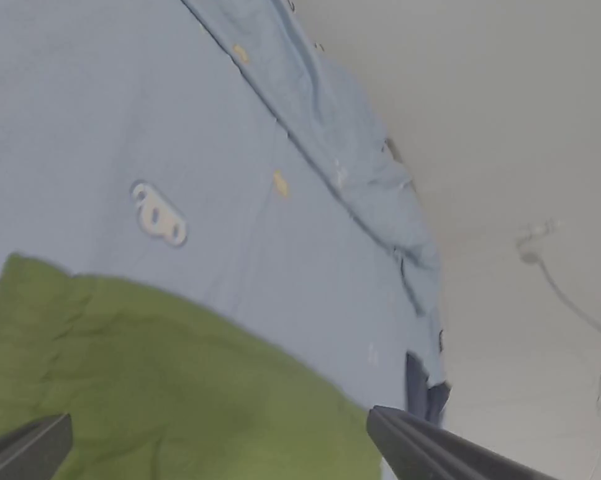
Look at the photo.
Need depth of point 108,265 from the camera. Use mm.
From where the picture was taken, point 108,265 is about 155 millimetres away.
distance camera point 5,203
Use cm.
Point 5,203 is at a depth of 11.0 centimetres.
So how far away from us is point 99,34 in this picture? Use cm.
The depth of point 99,34 is 19.2 centimetres.
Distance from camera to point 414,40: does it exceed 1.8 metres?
no
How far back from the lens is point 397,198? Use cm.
Measured from the camera, point 397,198 is 69.6 centimetres away.
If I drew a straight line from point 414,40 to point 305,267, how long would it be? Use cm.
Taking depth into account, point 414,40 and point 305,267 are 132.7 centimetres apart.
